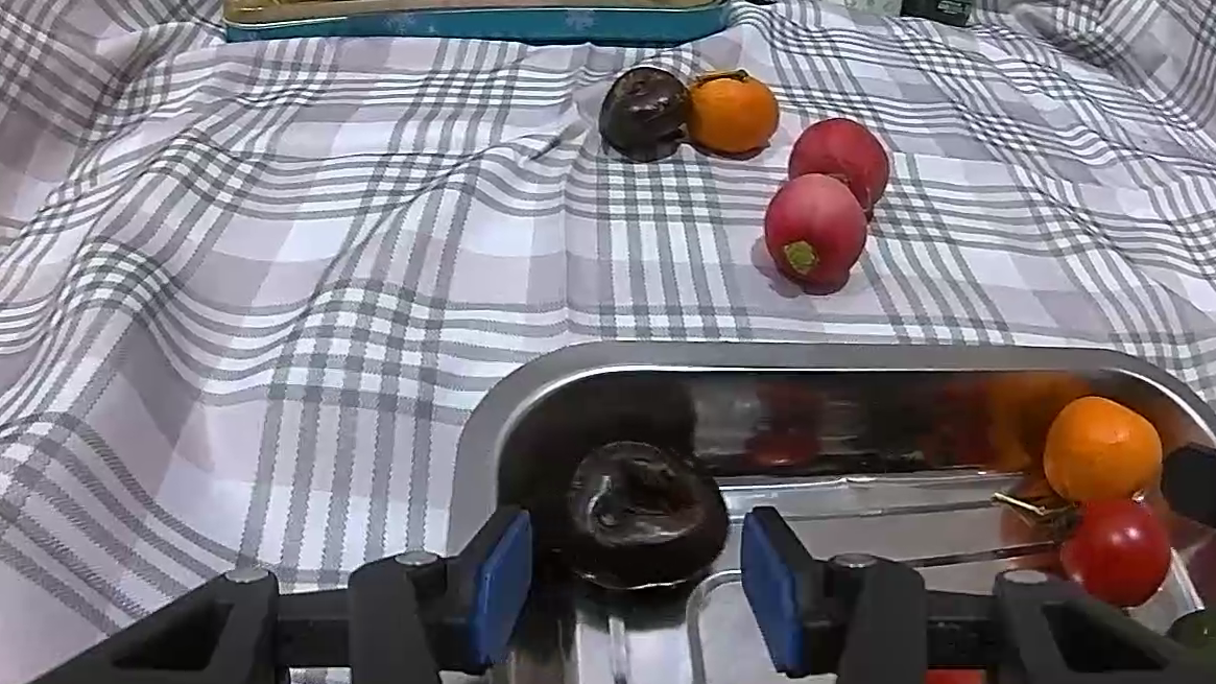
### What width must the gripper clear to close on the pink-red round fruit seen at (812, 219)? [cm] No need to be exact. Say it as you would aloud.
four centimetres

### Which of the two, the pink-red round fruit seen at (812, 219) or the small red tomato seen at (1114, 555), is further from the camera?
the pink-red round fruit

